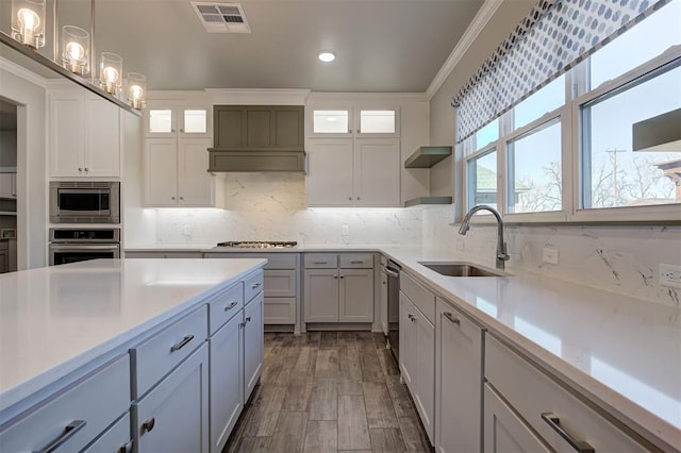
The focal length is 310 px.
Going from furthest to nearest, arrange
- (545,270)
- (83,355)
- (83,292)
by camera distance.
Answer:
(545,270)
(83,292)
(83,355)

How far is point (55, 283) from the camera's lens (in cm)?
131

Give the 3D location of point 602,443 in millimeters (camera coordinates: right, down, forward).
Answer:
(470, 390, 560)

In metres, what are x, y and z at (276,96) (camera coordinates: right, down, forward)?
(-0.75, -1.52, 3.64)

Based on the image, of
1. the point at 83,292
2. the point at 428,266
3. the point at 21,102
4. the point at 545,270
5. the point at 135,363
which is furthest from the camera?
the point at 21,102

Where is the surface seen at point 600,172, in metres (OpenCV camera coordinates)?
(1.10, -0.23, 1.32)

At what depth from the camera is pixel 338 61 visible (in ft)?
9.66

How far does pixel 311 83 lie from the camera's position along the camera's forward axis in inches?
135

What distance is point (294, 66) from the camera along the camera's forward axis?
305cm

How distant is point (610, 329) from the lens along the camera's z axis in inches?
31.1

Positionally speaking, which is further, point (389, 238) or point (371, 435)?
point (389, 238)

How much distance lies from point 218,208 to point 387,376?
2.78 metres

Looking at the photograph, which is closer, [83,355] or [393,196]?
[83,355]

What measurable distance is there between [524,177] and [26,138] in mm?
4553

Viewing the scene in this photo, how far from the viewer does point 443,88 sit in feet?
10.5

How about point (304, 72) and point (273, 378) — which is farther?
point (304, 72)

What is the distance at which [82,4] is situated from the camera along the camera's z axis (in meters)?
2.24

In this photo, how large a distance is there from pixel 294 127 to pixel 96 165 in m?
2.19

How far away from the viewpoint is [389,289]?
2.75 m

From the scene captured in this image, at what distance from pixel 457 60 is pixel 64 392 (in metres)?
3.21

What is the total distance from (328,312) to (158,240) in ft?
7.76

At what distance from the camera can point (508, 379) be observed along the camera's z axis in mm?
870

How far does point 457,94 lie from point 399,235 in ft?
5.95
